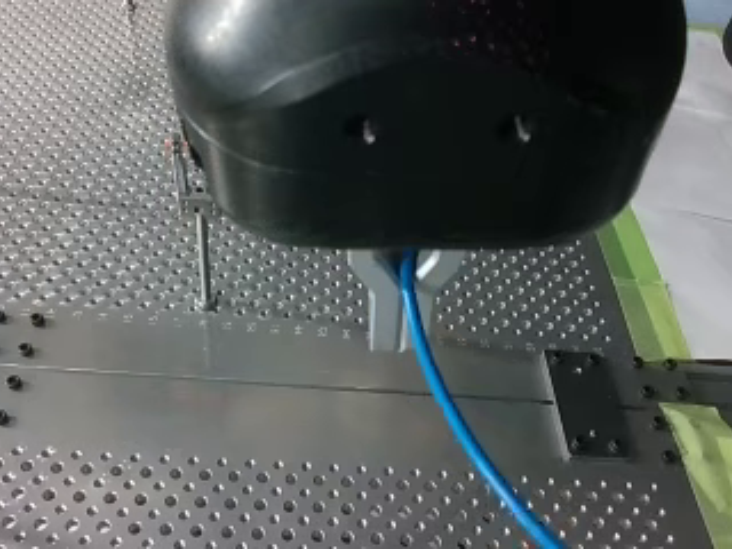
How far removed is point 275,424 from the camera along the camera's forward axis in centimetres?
51.9

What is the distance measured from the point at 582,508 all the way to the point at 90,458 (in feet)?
1.164

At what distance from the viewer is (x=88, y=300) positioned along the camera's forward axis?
574 mm

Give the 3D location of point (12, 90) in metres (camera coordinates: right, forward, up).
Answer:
(-0.381, 0.749, 0.199)

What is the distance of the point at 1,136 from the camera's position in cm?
69.7

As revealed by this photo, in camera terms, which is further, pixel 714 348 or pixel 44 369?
pixel 714 348

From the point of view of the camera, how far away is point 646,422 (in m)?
0.572

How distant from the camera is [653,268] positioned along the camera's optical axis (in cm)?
70.5

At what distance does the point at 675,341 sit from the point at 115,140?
0.582m

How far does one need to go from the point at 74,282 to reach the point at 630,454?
0.475m

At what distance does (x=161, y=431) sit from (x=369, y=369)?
170mm

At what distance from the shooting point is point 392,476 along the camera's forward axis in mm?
501

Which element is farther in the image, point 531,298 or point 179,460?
point 531,298

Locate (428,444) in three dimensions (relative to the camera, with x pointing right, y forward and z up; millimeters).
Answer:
(48, 525, -129)

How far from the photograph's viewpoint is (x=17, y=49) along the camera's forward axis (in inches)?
31.66

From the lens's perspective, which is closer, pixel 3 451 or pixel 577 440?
pixel 3 451

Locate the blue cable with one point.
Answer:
[449, 412]

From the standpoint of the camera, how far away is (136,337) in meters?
0.556
